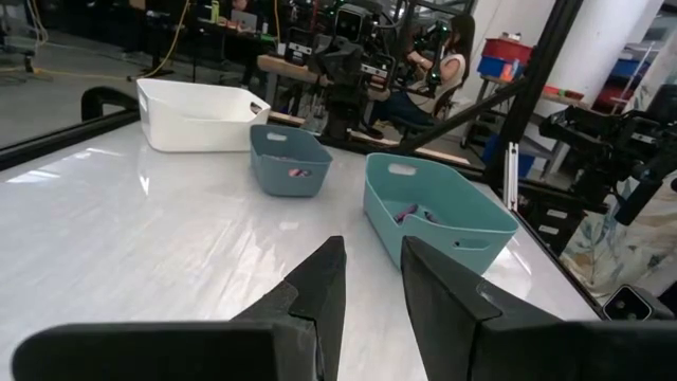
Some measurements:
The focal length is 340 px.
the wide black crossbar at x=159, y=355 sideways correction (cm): 3 left
